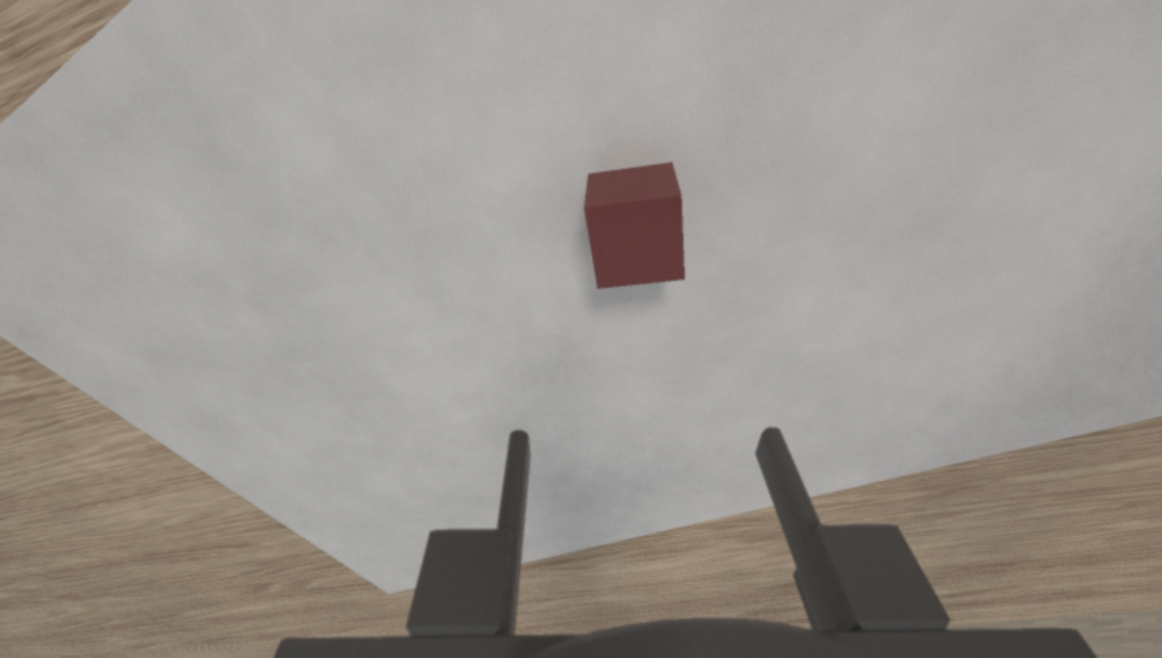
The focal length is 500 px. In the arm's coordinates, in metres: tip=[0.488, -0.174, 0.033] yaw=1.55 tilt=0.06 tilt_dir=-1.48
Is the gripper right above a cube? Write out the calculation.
Cube: pixel (635, 225)
Going straight down, the gripper lands at: (631, 246)
Offset right in the image ~ 0.001 m
Offset up in the image ~ 0.009 m
Image right, in the arm's axes = (cos(yaw), sin(yaw)) = (cos(1.55), sin(1.55)) = (0.021, 1.000)
Image up, in the arm's axes = (-sin(yaw), cos(yaw)) = (-1.000, 0.021)
Move = offset right * image right + offset up * image up = 0.001 * (0.021, 1.000) + 0.009 * (-1.000, 0.021) = (-0.009, 0.001) m
New position = tip + move = (0.488, -0.174) + (-0.009, 0.001) = (0.479, -0.173) m
Length of the move = sqrt((-0.009)**2 + 0.001**2) = 0.009 m
Lined up (within 0.02 m)? 0.009 < 0.02, so yes
